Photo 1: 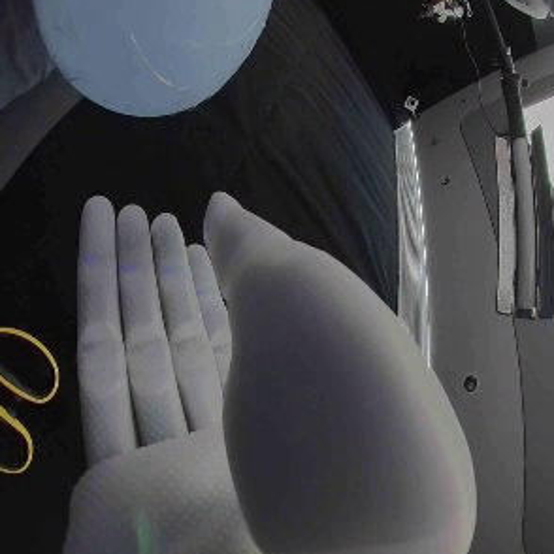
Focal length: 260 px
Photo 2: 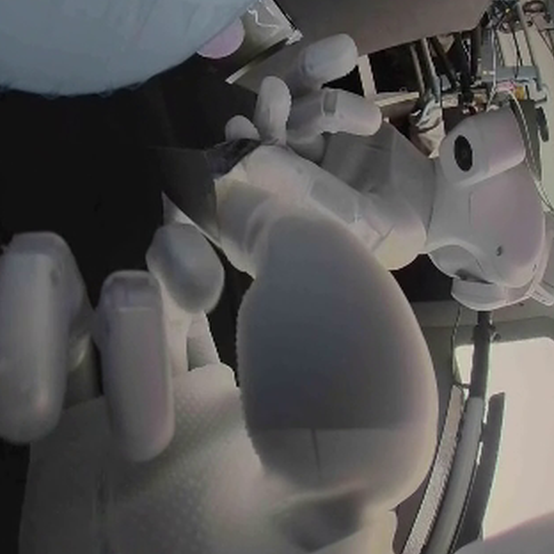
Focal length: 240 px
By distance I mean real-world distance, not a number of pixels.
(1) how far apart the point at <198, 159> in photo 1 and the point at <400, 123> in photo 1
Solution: I get 9ft.
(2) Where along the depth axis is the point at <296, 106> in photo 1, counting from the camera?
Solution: 4ft from the camera.
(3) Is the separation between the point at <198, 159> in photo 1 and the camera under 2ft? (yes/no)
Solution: No.
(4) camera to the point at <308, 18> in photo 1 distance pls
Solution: Its depth is about 6ft.
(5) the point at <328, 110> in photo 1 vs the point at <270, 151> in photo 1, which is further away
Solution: the point at <328, 110> in photo 1
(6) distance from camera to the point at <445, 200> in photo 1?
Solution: The point at <445, 200> in photo 1 sits about 6ft away.
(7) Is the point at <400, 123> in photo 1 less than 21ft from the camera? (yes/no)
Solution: Yes.
